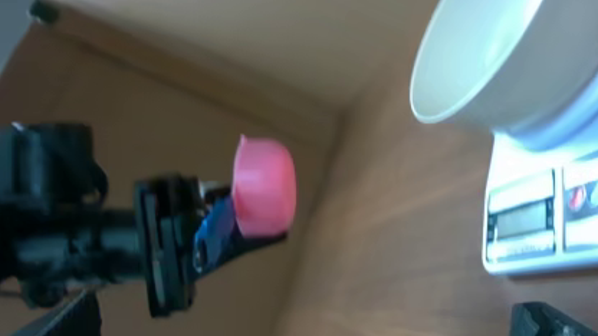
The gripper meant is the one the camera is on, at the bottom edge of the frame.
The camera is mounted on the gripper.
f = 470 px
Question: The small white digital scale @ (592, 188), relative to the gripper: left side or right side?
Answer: Right

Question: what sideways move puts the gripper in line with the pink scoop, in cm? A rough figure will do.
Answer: 3 centimetres left

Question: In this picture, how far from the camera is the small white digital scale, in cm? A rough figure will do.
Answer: 27 centimetres

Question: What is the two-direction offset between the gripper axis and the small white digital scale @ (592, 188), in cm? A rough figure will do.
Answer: 16 centimetres right, then 6 centimetres down

